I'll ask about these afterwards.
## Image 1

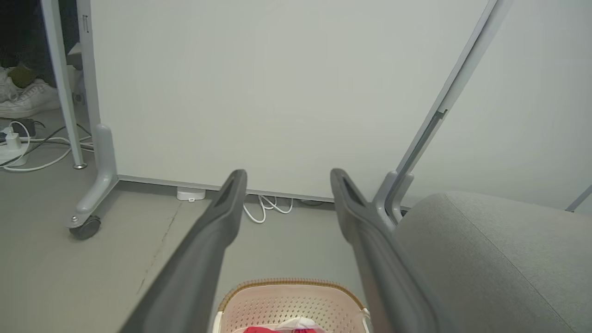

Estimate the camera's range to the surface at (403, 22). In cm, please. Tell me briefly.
The depth is 58.1 cm.

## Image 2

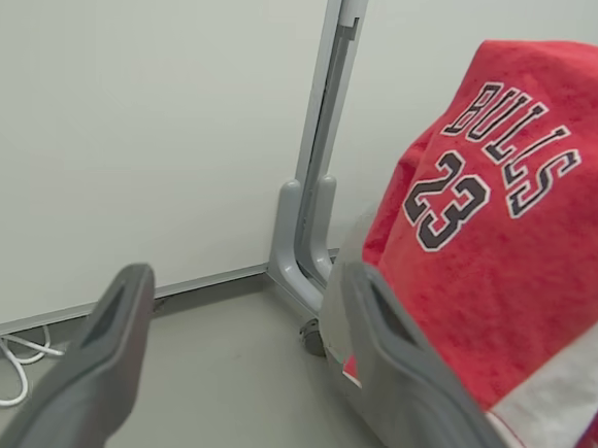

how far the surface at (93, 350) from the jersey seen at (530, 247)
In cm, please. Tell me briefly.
About 12.8 cm.

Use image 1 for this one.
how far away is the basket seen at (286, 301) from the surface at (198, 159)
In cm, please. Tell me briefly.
47.1 cm or so.

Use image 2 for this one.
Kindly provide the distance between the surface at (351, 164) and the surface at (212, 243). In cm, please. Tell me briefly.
My estimate is 28.9 cm.

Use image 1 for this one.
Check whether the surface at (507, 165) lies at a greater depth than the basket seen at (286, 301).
yes

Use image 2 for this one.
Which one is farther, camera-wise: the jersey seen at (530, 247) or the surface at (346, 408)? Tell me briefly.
The more distant is the surface at (346, 408).

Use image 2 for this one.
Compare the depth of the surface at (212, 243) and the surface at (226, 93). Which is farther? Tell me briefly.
It would be the surface at (212, 243).

